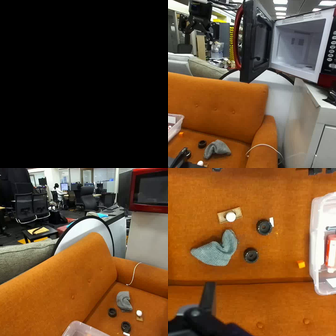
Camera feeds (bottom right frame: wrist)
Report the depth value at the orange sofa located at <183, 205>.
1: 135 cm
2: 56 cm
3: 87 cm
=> 3
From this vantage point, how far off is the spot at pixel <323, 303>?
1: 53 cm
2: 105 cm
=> 2
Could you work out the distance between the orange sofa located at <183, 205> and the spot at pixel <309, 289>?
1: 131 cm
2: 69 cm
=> 2
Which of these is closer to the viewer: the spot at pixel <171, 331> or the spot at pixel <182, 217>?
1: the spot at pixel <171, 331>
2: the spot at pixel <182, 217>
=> 1
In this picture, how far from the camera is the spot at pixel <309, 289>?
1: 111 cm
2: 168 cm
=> 1
